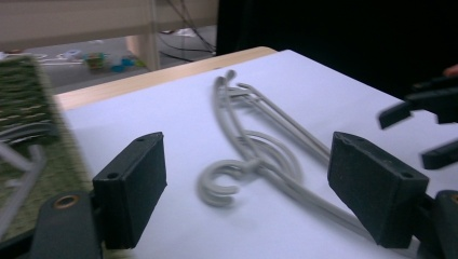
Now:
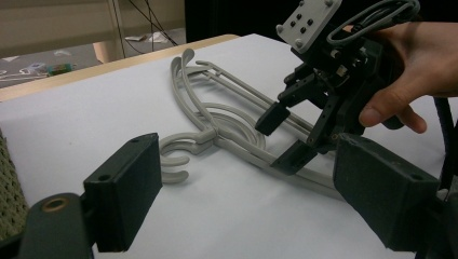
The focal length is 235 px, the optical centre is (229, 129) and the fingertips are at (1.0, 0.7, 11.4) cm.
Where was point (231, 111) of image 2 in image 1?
[271, 141]
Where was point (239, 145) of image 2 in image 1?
[278, 176]
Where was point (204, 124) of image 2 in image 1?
[246, 150]
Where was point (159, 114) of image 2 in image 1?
[205, 136]
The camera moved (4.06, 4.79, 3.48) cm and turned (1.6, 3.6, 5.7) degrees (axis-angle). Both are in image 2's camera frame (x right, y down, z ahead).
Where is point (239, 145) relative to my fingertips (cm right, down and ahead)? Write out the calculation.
Same point in image 1: (278, 176)
Lens distortion: small
Without the rotation = (278, 176) rotated by (-1.6, -3.6, -5.7) degrees = (268, 178)
Parallax in y = 178 - 145 = 33 px
Pixels from centre = 178 - 129 = 49 px
Depth = (focal length · move down - pixels from centre · move ahead) / parallax = (235 · 4.79 - 49 · 3.48) / 33 = (1125.65 - 170.52) / 33 = 955.13 / 33 = 28.9 cm
Right of the camera = (x - centre x) · depth / focal length = (239 - 229) · 28.9 / 235 = 1.2 cm
Down from the camera = (y - centre y) · depth / focal length = (145 - 129) · 28.9 / 235 = 2.0 cm
Offset = (right, down, depth) - fingertips = (1.2, 2.0, 28.9) - (1.0, 0.7, 11.4) = (0.2, 1.3, 17.5) cm
Between the fingers? no
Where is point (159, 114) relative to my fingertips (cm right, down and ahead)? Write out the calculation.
Same point in image 1: (205, 136)
Lens distortion: small
Without the rotation = (205, 136) rotated by (-1.6, -3.6, -5.7) degrees = (191, 146)
Parallax in x = 191 - 159 = 32 px
Pixels from centre = 191 - 229 = -38 px
Depth = (focal length · move right - pixels from centre · move ahead) / parallax = (235 · 4.06 - (-38) · 3.48) / 32 = (954.1 - (-132.24)) / 32 = 1086.34 / 32 = 33.9 cm
Right of the camera = (x - centre x) · depth / focal length = (159 - 229) · 33.9 / 235 = -10.1 cm
Down from the camera = (y - centre y) · depth / focal length = (114 - 129) · 33.9 / 235 = -2.2 cm
Offset = (right, down, depth) - fingertips = (-10.1, -2.2, 33.9) - (1.0, 0.7, 11.4) = (-11.1, -2.9, 22.5) cm
Between the fingers? no
